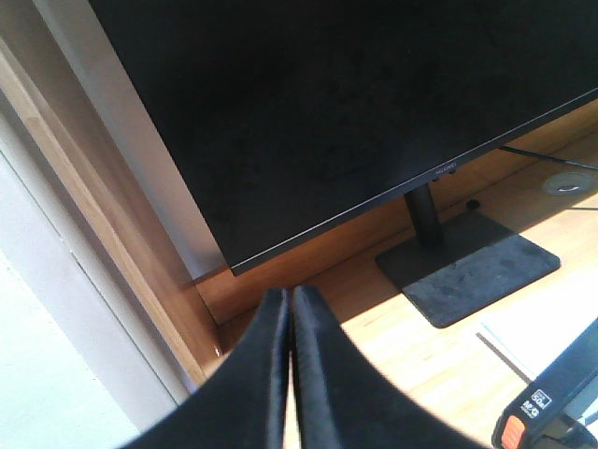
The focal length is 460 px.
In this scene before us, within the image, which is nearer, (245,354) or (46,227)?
(245,354)

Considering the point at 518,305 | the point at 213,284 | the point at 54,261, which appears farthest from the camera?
the point at 213,284

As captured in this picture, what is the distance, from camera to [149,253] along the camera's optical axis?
0.479 meters

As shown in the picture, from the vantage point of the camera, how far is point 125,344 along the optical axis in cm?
53.0

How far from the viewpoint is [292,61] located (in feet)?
1.457

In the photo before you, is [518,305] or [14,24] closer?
[14,24]

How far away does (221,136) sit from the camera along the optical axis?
0.451 metres

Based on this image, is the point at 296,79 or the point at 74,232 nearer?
the point at 296,79

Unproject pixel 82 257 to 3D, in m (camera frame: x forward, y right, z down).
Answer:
(0.518, -0.225, 0.057)

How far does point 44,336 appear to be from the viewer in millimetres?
399

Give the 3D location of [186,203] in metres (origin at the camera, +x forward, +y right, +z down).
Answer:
(0.660, -0.141, -0.004)

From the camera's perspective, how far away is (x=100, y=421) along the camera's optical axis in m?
0.440

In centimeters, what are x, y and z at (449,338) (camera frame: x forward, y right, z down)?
(51.2, 18.3, 14.6)

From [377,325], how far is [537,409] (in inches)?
9.27

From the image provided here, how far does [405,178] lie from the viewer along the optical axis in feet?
1.668

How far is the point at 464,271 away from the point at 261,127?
0.326 m

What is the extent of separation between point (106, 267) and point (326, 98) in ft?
1.080

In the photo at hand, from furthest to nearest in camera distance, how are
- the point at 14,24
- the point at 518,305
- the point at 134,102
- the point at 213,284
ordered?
the point at 213,284, the point at 134,102, the point at 518,305, the point at 14,24

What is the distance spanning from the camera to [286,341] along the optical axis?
92 mm

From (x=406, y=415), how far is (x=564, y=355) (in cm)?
37.2

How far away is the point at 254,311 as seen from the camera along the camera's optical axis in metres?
0.702

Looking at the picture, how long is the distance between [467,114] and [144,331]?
1.514 ft

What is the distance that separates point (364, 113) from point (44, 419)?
42.1 cm
